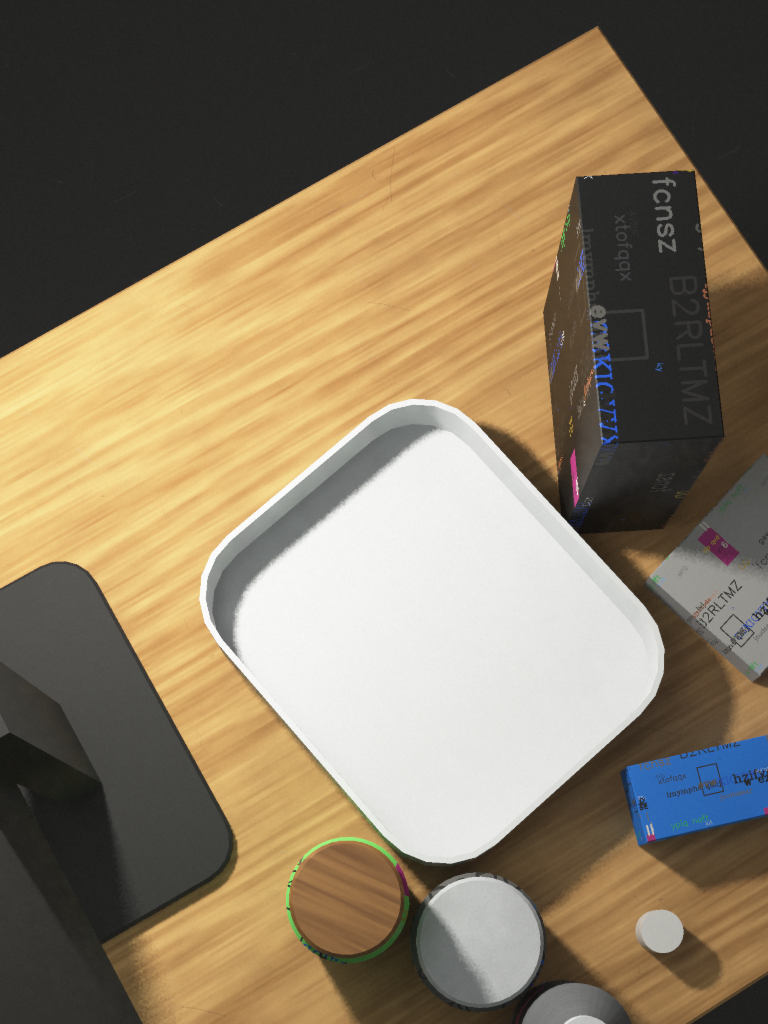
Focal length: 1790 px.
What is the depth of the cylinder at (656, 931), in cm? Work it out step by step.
True size ≈ 2.7 cm
Edges: (636, 931), (682, 931)
Size in pixels = 682 - 636 = 46 px
Depth = focal length · true size / size in pixels = 1790 · 2.7 / 46 = 105.1 cm
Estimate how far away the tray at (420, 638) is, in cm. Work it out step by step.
True size ≈ 20.7 cm
Edges: (300, 743), (562, 517)
Size in pixels = √((562 - 300)² + (743 - 517)²) = 346 px
Depth = focal length · true size / size in pixels = 1790 · 20.7 / 346 = 107.1 cm
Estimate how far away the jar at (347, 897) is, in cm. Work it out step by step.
True size ≈ 6.3 cm
Edges: (347, 837), (347, 962)
Size in pixels = 962 - 837 = 125 px
Depth = focal length · true size / size in pixels = 1790 · 6.3 / 125 = 90.2 cm
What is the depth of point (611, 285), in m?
0.937
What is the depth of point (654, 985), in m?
1.060
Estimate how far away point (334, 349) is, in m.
1.152
